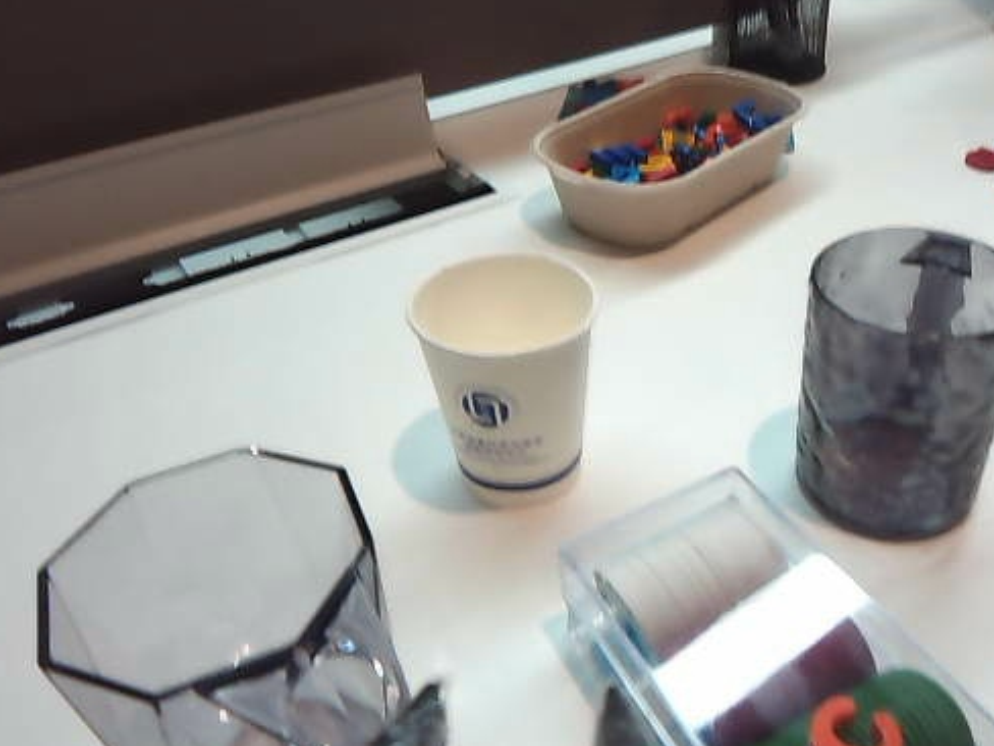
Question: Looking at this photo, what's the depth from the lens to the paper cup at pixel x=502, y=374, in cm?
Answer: Around 33 centimetres

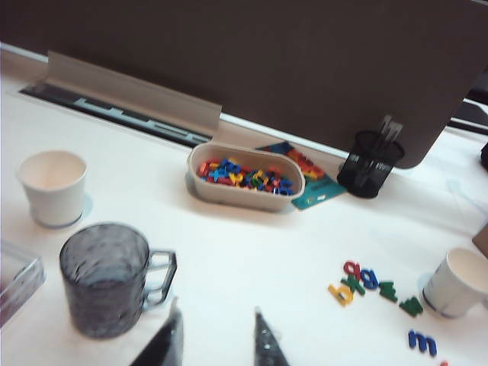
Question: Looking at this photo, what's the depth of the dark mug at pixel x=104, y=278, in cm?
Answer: Around 39 centimetres

